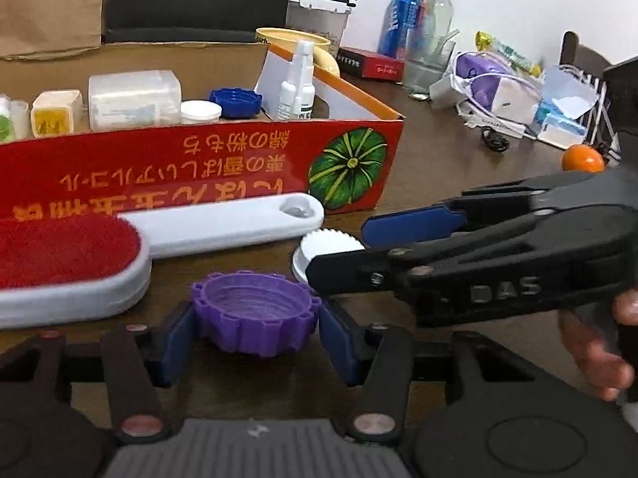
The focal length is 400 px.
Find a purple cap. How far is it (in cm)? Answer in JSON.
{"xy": [272, 326], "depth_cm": 13.0}
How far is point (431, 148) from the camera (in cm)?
41.2
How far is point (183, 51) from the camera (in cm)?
38.2
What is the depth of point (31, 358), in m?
0.082
